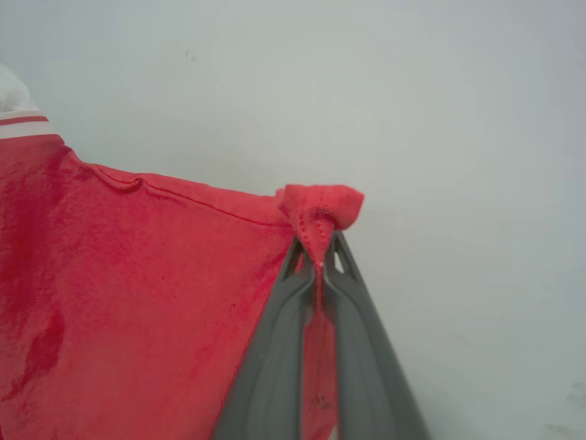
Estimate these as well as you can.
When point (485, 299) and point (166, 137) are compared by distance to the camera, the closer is point (485, 299).
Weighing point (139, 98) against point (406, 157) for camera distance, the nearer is point (406, 157).
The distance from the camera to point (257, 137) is 450 mm.
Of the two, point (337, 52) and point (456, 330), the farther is point (456, 330).
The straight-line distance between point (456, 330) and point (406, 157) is 271 mm.
